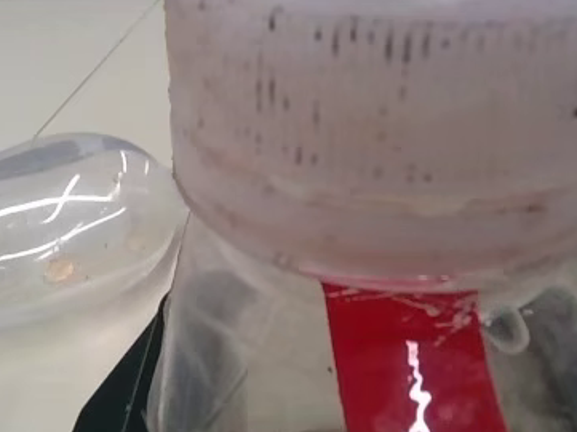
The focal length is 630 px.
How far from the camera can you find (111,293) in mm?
253

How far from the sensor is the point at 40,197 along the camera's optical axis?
0.230 metres

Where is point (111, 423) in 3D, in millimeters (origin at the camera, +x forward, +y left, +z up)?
(66, 19, -22)

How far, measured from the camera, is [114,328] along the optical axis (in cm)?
25.4

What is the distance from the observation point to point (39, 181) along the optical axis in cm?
23.1

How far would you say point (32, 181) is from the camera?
23.1 centimetres

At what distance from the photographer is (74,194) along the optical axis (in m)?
0.233

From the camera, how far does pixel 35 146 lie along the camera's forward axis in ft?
0.798

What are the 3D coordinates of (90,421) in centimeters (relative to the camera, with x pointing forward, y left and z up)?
(6.7, 2.1, -2.2)

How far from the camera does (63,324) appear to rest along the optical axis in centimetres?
25.6

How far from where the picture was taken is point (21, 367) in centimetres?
24.1
